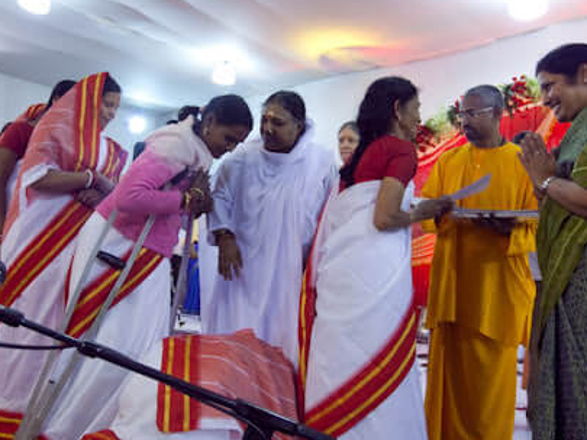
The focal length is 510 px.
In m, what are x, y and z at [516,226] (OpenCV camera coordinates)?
(0.96, 0.03, 2.23)

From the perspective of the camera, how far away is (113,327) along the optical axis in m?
1.89

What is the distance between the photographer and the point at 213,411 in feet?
4.66

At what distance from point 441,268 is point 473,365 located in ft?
1.45

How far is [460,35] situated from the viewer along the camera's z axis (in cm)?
577

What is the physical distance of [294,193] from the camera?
2270mm

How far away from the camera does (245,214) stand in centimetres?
235

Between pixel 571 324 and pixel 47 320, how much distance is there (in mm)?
1894

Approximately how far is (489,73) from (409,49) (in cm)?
98

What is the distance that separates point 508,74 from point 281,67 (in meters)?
3.00

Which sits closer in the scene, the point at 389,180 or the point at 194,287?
the point at 389,180

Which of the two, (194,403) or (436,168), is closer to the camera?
(194,403)

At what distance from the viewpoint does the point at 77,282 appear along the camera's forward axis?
1904mm

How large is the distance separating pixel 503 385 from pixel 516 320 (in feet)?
0.93

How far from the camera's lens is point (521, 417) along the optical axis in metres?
3.14

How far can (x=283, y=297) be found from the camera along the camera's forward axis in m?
2.19

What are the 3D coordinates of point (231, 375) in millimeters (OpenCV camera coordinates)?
(-187, 464, 1506)

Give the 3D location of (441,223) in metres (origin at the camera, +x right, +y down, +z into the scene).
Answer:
(0.69, 0.02, 2.40)

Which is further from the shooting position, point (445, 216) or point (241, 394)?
point (445, 216)

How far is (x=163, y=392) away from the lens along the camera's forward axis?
4.70 feet

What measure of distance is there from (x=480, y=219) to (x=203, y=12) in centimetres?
454

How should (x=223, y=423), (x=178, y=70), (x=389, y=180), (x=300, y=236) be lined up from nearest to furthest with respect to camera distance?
1. (x=223, y=423)
2. (x=389, y=180)
3. (x=300, y=236)
4. (x=178, y=70)

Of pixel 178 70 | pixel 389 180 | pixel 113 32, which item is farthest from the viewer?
pixel 178 70
